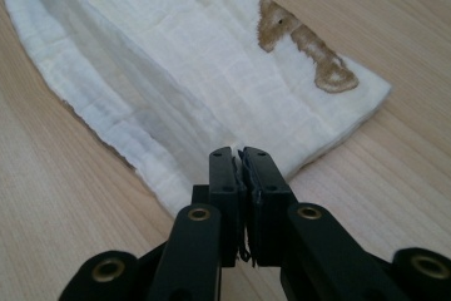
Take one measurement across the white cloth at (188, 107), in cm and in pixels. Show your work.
True span ≈ 17.1 cm
Endpoints: (72, 107), (377, 107)
Apparent span = 377 - 72 = 305 px
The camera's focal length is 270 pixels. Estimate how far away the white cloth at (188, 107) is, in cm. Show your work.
Depth = focal length · true span / apparent span = 270 · 17.1 / 305 = 15.1 cm
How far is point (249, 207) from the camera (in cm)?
7.8
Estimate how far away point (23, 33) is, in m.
0.18
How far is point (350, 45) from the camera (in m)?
0.18
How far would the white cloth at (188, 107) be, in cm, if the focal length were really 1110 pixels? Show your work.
Depth = focal length · true span / apparent span = 1110 · 17.1 / 305 = 62.2 cm
